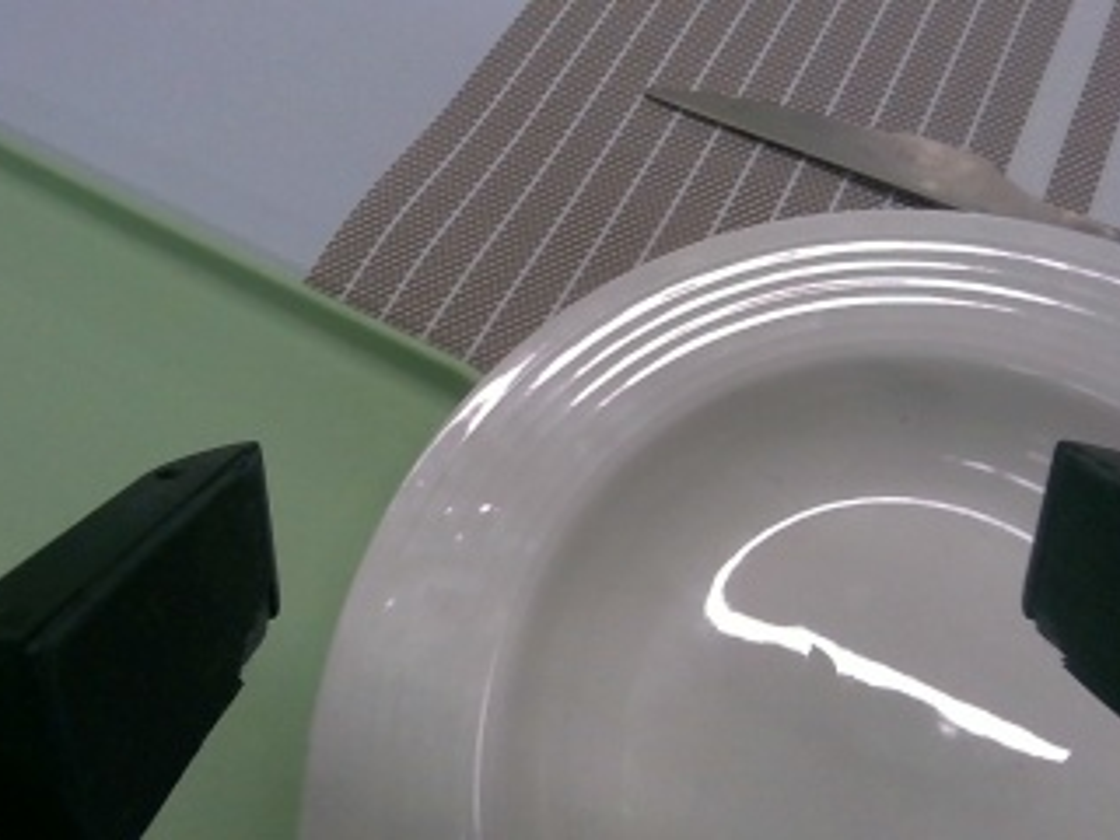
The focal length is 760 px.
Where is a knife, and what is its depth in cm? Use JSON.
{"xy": [866, 148], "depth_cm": 20.7}
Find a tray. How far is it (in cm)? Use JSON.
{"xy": [47, 351], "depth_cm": 19.6}
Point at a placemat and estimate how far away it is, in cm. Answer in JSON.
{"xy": [624, 194], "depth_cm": 20.7}
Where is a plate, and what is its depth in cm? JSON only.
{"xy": [813, 579], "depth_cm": 15.5}
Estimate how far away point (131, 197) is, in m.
0.21
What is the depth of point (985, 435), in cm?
15.5
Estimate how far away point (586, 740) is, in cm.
14.2
